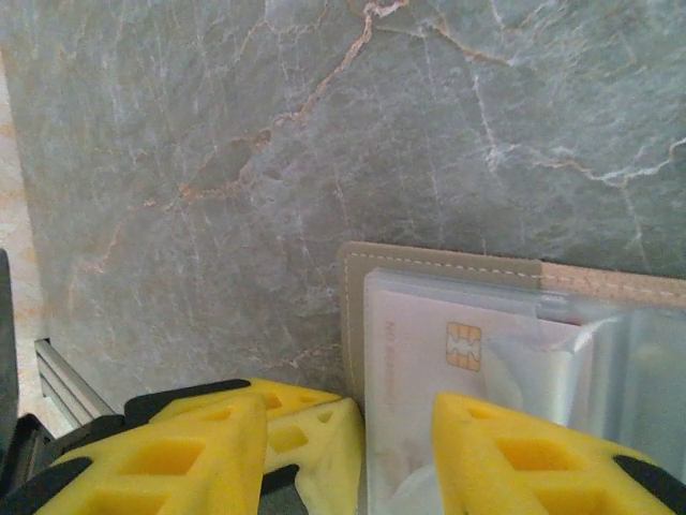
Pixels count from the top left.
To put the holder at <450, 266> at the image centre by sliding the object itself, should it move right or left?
left

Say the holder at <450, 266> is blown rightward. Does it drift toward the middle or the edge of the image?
the edge

